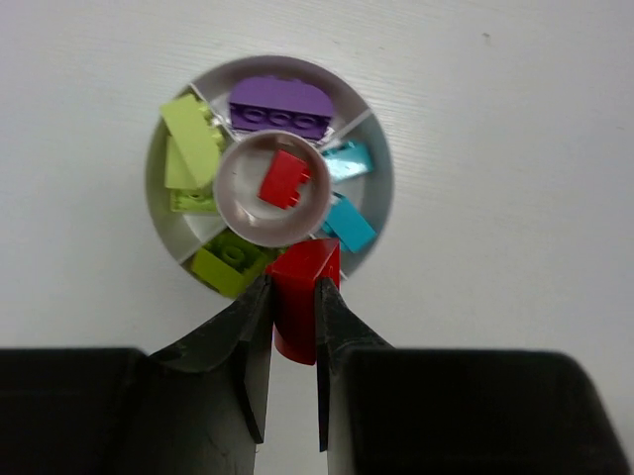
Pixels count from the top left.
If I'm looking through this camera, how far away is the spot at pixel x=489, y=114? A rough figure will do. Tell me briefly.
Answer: The spot at pixel x=489, y=114 sits 0.33 m from the camera.
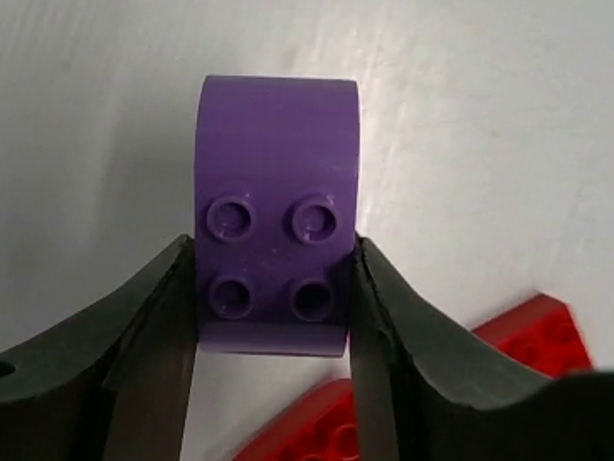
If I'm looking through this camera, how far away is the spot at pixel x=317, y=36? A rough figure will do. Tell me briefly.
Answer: The spot at pixel x=317, y=36 sits 0.24 m from the camera.
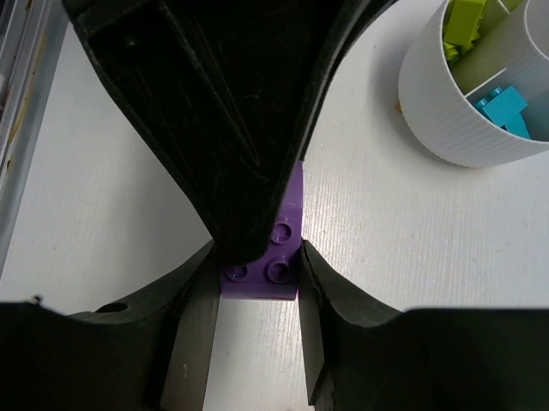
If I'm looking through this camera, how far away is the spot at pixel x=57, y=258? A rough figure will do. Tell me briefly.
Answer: The spot at pixel x=57, y=258 sits 0.28 m from the camera.
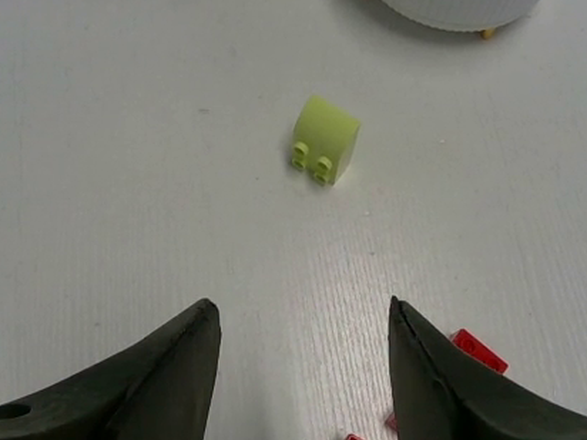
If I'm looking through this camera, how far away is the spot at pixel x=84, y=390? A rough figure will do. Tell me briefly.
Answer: The spot at pixel x=84, y=390 sits 0.09 m from the camera.
